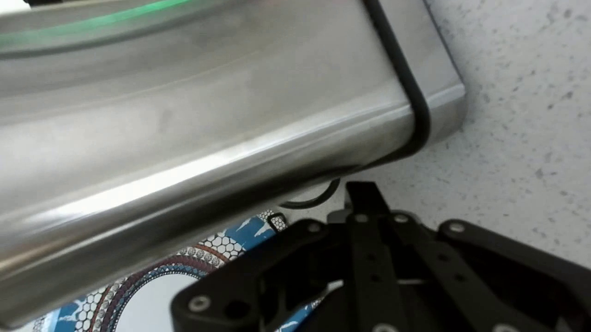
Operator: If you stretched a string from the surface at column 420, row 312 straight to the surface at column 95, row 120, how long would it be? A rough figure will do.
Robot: 11cm
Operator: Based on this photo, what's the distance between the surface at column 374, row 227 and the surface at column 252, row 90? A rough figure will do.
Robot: 7cm
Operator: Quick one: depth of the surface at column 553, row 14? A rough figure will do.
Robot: 12cm
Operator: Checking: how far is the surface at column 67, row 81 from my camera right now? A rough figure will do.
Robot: 11cm
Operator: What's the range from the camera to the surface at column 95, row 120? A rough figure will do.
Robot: 11cm
